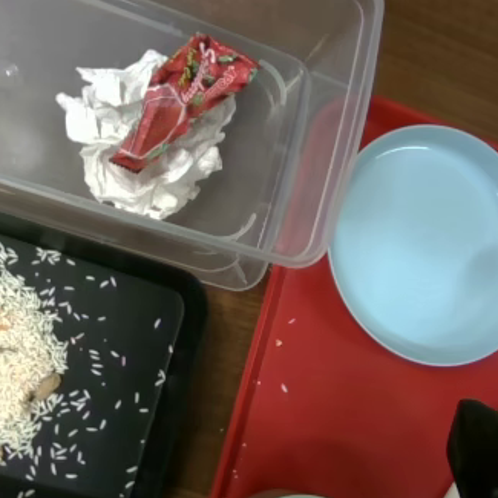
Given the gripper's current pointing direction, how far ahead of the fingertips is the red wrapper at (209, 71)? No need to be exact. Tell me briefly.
The red wrapper at (209, 71): 295 mm.
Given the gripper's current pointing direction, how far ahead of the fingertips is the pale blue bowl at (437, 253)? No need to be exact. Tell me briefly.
The pale blue bowl at (437, 253): 282 mm.
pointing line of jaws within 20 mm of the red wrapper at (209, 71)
No
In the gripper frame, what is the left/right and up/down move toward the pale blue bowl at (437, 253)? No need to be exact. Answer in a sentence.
The gripper should go 178 mm to the right and 104 mm down.
